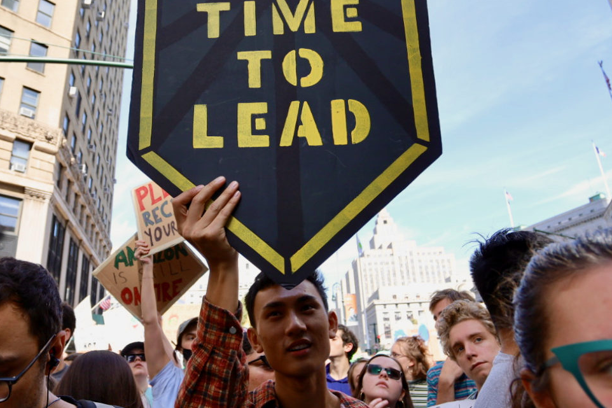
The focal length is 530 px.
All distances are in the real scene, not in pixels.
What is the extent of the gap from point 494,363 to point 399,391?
64.0 inches

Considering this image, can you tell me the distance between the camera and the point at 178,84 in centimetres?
194

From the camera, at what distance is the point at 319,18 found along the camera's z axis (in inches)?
79.8

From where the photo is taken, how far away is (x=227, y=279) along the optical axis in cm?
173

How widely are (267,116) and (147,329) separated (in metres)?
2.09

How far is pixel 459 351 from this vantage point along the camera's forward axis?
3.47 meters

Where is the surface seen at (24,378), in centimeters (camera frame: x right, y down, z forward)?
(-98, 60, 177)

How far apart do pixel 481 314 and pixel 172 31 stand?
257 cm

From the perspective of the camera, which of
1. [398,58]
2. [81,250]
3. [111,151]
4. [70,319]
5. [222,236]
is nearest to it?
[222,236]

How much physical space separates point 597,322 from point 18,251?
24076mm

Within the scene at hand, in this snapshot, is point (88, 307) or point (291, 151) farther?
point (88, 307)

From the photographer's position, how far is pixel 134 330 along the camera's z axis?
12082mm

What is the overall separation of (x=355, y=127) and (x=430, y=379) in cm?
369

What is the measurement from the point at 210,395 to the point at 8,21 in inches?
1078

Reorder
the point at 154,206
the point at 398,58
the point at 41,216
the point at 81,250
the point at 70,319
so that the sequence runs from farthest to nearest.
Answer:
the point at 81,250 → the point at 41,216 → the point at 154,206 → the point at 70,319 → the point at 398,58

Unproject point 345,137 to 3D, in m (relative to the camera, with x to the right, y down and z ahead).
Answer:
(0.14, -0.24, 1.90)

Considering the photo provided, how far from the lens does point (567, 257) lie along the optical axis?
1342mm

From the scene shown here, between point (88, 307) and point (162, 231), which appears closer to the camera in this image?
point (162, 231)

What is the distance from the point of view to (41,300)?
1943 mm

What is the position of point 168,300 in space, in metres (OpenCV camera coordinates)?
(-1.21, 0.84, 4.58)

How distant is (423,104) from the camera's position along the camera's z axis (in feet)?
6.36

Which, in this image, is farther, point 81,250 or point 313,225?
point 81,250

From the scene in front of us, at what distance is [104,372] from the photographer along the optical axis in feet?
10.6
